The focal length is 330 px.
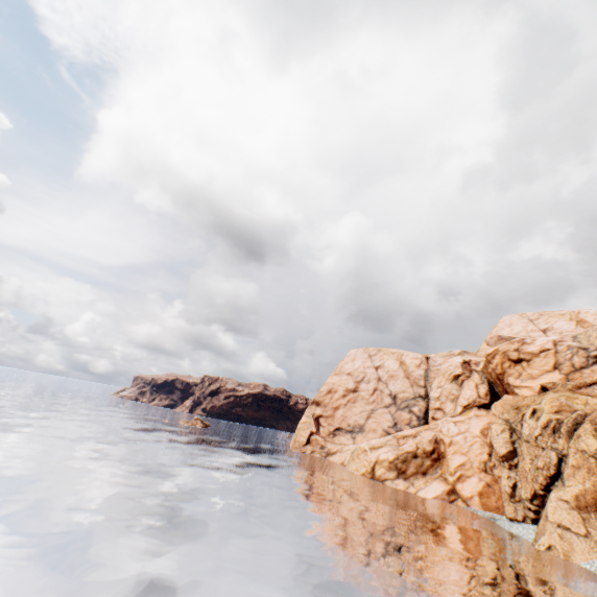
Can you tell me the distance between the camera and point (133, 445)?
43.6 m

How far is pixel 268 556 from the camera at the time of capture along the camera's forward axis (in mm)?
18806

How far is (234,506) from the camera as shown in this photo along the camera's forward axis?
26.3 meters

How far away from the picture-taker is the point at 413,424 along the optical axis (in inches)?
2911

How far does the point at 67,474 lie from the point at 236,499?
1357cm

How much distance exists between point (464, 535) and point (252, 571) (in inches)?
907

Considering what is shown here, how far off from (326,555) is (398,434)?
4268cm

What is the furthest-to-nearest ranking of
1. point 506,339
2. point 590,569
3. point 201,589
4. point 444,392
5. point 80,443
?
point 506,339, point 444,392, point 80,443, point 590,569, point 201,589

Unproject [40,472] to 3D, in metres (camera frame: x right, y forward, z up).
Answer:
(-19.94, 25.63, -13.39)

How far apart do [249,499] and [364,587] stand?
1414cm

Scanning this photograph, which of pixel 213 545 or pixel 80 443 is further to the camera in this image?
pixel 80 443

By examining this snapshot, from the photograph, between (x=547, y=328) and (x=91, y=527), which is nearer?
(x=91, y=527)

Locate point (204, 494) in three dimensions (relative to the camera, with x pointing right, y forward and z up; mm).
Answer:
(-7907, 28183, -16258)

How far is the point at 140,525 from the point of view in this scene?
1958 centimetres

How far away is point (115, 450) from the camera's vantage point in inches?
1516

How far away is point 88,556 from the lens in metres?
15.2

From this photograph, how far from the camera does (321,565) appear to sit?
1915 centimetres

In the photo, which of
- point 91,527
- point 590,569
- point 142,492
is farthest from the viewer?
point 590,569

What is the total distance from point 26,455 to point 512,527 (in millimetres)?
47841

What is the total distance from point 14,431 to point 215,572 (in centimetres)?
3666

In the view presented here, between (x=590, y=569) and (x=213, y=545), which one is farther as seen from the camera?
(x=590, y=569)

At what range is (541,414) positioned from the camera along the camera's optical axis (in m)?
39.5

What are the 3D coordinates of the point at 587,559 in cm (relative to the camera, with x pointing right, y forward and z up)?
(2331, 2873, -2116)
